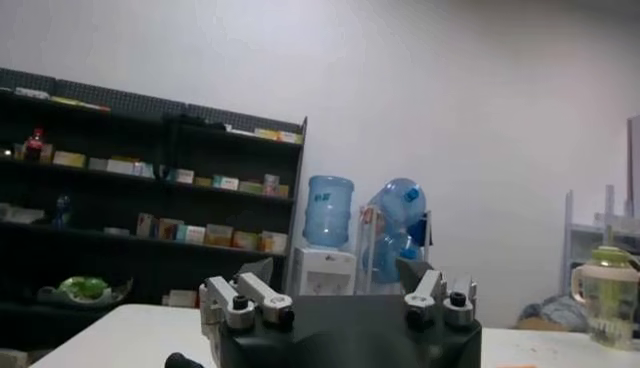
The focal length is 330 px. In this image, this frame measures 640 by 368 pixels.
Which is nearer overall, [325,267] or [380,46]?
[325,267]

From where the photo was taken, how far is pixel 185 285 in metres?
1.90

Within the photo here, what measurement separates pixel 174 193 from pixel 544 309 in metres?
2.63

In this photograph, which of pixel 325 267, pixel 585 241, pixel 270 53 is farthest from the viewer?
pixel 585 241

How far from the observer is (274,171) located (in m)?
2.09

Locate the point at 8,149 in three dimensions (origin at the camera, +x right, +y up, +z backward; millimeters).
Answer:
(-1641, 196, -1698)

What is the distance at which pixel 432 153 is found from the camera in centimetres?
233.5

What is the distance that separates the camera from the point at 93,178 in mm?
1876

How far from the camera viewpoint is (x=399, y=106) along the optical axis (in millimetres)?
2311

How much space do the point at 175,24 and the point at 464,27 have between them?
80.97 inches

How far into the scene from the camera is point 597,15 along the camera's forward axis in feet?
9.04

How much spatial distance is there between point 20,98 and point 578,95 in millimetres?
3757

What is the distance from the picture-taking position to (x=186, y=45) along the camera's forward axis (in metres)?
2.06

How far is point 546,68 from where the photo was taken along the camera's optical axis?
8.536ft

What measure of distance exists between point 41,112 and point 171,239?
1.00m

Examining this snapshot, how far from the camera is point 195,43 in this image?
6.789 ft

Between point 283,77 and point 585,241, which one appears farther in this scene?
point 585,241

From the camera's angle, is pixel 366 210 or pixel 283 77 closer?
pixel 366 210

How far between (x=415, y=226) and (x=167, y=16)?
2.02m

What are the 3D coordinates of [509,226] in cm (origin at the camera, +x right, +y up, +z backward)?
(138.1, -29.2, -241.7)

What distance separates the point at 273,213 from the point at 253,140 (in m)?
0.48

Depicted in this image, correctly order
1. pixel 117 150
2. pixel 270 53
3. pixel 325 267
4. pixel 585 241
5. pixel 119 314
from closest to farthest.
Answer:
pixel 119 314 → pixel 325 267 → pixel 117 150 → pixel 270 53 → pixel 585 241

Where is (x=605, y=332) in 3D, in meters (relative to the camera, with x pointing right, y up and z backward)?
(0.691, -0.355, -0.797)
